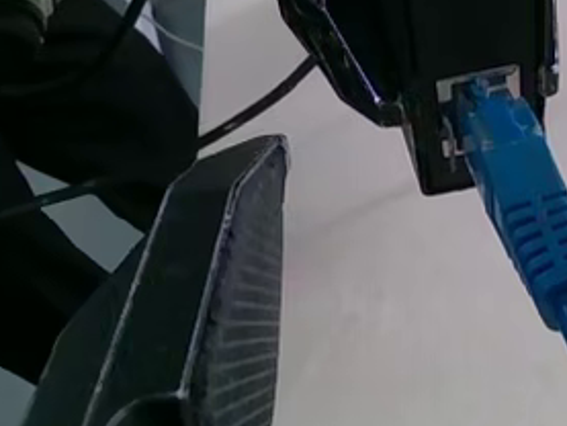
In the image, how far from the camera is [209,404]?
0.065m

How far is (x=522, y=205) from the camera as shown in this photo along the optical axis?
0.095m

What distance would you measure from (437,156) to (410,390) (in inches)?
6.63

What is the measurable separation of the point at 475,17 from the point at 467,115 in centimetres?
1.4

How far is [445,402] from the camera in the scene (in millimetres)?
271

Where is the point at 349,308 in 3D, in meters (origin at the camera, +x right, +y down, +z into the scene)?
(0.026, 0.036, 0.315)

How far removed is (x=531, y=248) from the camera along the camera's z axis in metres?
0.090

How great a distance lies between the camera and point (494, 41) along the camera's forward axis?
0.113m

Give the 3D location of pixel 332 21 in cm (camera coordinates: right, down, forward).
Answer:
(0.8, -3.1, 12.7)

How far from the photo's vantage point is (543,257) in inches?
3.49

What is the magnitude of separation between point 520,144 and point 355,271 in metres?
0.225

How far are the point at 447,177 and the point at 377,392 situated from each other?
0.557 feet

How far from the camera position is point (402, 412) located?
27.6 centimetres

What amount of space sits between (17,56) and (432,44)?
0.213 m

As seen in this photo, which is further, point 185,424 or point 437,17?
point 437,17

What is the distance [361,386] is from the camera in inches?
11.48

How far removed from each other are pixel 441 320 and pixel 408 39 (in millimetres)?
192

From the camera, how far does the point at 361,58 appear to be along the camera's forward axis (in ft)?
0.408

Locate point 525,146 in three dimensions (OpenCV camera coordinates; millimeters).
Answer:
(32, -9, 103)
